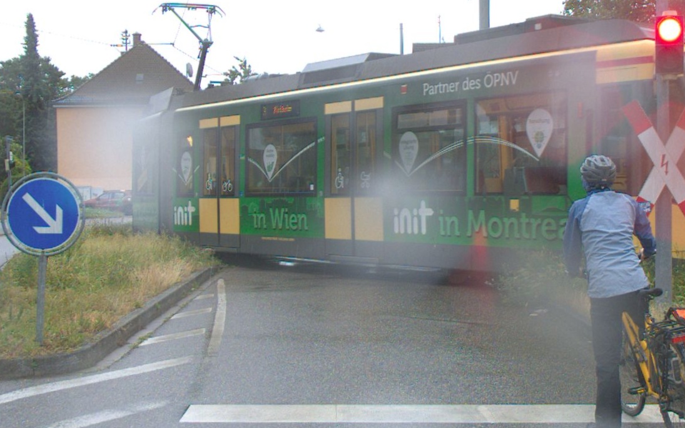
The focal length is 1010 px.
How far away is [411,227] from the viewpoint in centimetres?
1472

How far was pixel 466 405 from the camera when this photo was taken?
6852 millimetres

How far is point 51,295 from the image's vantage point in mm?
11309

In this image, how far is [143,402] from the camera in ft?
28.7

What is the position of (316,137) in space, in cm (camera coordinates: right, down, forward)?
(-43, -121, 1669)

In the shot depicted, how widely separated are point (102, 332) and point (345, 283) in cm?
654

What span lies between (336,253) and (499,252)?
373 centimetres

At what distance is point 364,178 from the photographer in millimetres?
15670

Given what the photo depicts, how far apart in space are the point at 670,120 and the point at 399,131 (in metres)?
4.51

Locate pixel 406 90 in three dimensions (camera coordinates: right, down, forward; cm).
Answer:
(94, -173, 1484)

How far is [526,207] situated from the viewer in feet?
42.1

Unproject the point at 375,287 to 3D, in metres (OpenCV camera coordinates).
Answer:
(0.47, 0.98, 14.13)

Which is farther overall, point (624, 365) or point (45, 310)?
point (45, 310)

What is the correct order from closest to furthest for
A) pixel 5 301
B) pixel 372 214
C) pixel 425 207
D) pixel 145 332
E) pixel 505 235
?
pixel 145 332 < pixel 5 301 < pixel 505 235 < pixel 425 207 < pixel 372 214

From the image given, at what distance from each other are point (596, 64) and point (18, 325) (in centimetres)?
719

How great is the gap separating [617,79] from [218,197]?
35.6ft

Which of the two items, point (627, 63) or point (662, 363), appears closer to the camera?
point (662, 363)

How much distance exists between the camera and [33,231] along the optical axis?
8704 millimetres

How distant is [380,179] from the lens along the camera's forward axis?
50.1 ft

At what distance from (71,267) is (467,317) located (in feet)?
17.0

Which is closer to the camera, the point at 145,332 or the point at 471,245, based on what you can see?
the point at 145,332

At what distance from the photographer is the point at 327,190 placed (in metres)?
16.5

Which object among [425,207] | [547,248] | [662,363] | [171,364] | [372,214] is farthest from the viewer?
[372,214]
